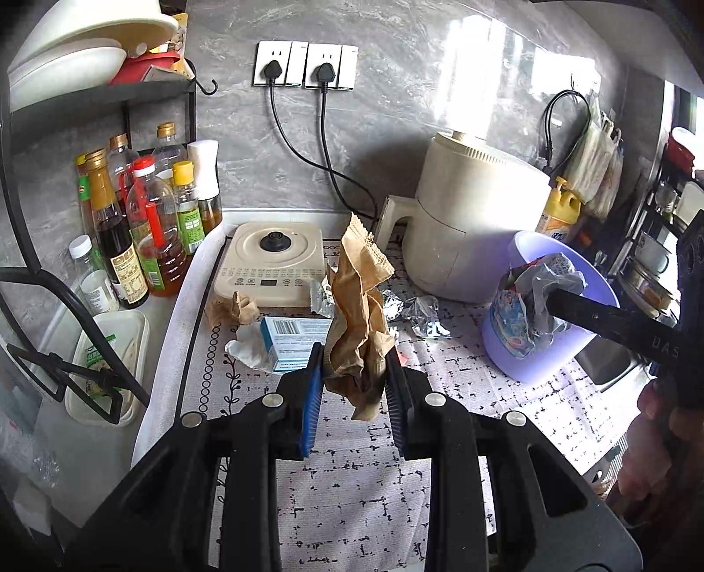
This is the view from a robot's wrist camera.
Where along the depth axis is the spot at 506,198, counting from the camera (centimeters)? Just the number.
32.0
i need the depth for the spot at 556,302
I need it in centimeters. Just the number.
14.2
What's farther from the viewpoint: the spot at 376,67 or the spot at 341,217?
spot at 341,217
